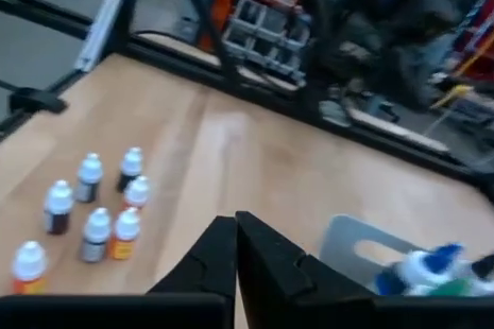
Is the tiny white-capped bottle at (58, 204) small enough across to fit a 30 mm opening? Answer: Yes
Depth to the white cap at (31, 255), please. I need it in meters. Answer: About 0.206 m
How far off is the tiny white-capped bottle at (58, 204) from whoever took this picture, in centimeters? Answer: About 25.6 cm
